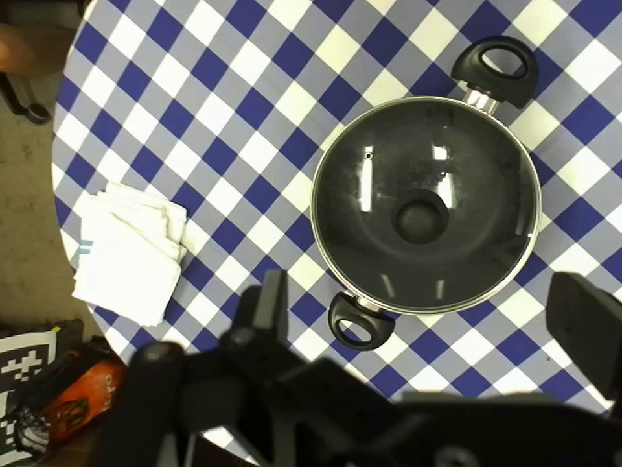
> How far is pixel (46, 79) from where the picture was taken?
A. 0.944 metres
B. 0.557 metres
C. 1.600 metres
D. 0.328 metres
C.
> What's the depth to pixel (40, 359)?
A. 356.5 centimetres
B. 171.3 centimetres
B.
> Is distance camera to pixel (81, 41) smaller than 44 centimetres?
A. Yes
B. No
B.
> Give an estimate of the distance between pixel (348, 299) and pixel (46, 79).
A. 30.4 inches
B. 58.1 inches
B.
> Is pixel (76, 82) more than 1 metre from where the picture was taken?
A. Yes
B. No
B.
